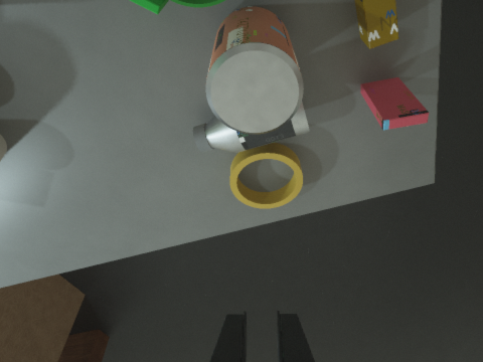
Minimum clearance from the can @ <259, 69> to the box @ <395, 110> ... 0.088 m
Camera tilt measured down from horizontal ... 50°
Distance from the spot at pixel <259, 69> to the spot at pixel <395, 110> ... 0.149 m
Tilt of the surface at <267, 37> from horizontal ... 90°
